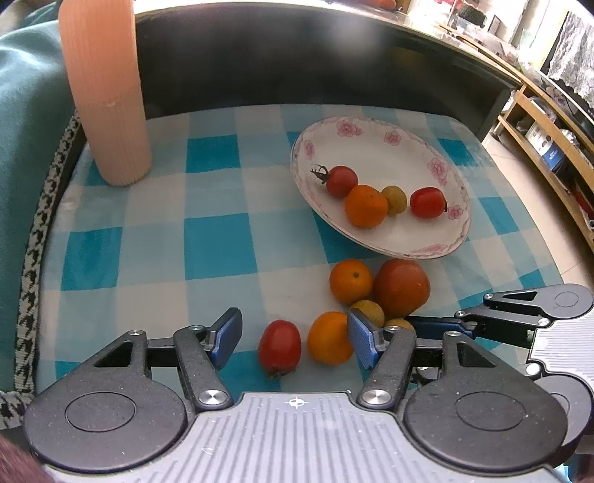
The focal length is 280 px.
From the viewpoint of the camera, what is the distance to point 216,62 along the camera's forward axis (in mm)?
243

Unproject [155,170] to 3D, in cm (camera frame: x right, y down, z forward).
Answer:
(-14.0, -8.0, 24.1)

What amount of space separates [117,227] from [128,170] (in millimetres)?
55

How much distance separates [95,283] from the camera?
0.173 metres

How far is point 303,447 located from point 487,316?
15.4 cm

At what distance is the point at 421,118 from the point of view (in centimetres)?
35.7

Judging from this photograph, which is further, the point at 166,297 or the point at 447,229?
the point at 447,229

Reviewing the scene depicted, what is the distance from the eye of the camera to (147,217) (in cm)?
21.3

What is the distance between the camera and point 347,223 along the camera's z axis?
8.93 inches

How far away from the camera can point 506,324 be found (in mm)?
129

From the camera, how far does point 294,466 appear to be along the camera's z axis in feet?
0.131

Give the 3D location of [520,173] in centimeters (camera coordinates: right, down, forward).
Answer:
(105.1, -36.7, 95.4)

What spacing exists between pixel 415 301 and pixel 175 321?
169mm

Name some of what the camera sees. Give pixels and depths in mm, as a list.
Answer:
- checked tablecloth (222, 230): 220 mm
- flowered plate (371, 137): 291 mm

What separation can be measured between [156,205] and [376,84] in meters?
0.306

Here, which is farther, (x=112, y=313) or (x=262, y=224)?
(x=262, y=224)

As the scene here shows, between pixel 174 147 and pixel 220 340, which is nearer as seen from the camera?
pixel 220 340

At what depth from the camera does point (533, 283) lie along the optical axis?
0.243 m
